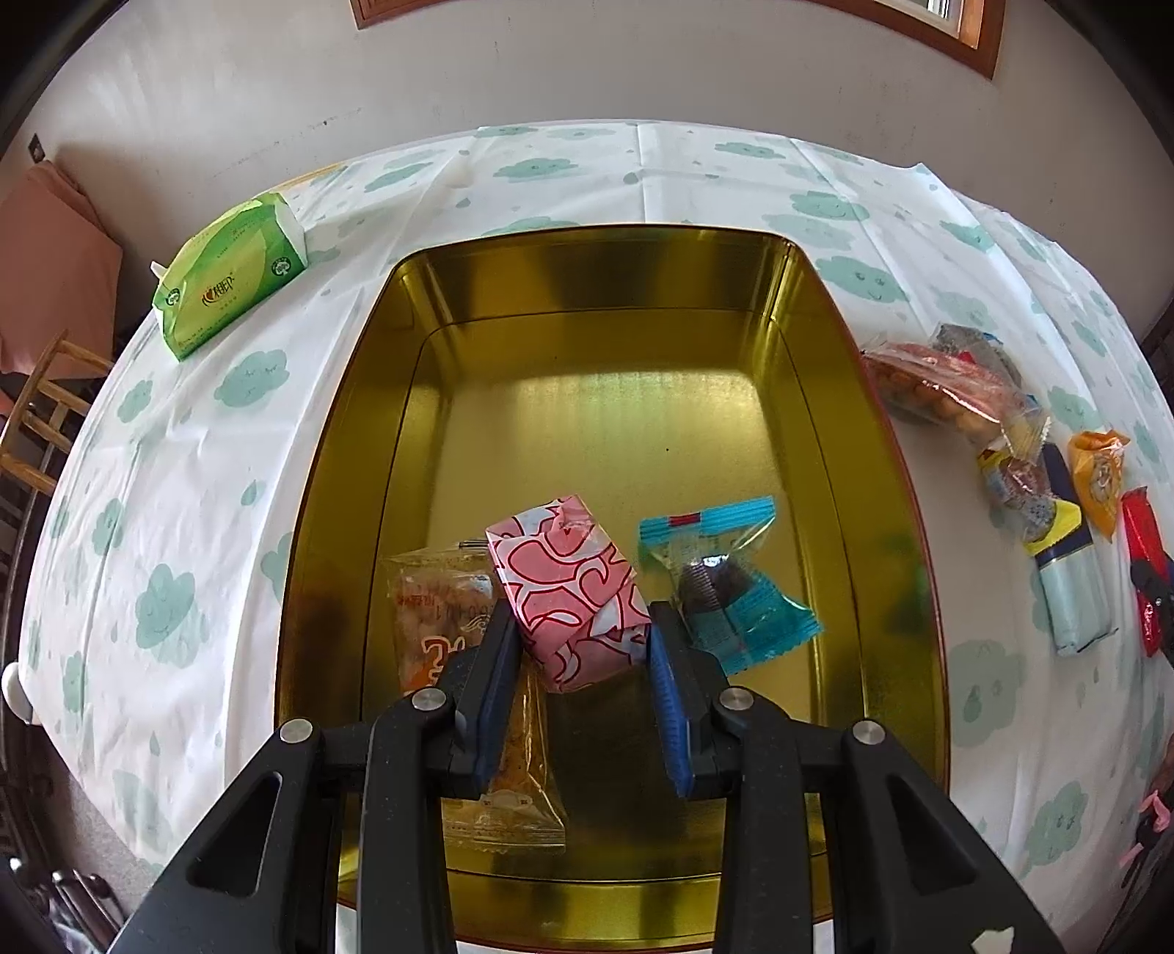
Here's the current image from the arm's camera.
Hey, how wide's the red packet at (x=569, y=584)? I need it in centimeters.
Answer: I'd say 3 cm.
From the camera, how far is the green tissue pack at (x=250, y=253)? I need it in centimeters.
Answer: I'd say 22 cm.
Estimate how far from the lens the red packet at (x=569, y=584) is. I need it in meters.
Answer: I'd say 0.11 m.
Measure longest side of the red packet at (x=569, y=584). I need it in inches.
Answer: Best guess, 2 in.
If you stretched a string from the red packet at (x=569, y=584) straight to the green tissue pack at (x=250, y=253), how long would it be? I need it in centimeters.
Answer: It comes to 33 cm.
